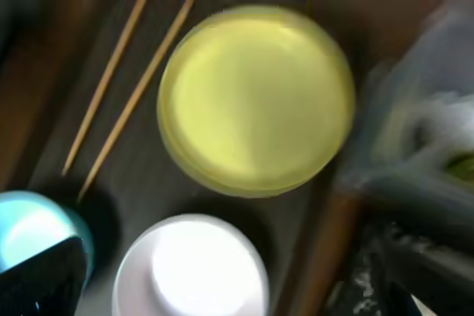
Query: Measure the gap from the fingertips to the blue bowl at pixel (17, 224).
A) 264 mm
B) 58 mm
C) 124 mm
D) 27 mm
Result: A) 264 mm
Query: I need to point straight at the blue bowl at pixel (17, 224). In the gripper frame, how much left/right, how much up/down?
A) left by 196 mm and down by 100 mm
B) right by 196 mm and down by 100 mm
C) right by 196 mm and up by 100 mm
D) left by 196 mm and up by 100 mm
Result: A) left by 196 mm and down by 100 mm
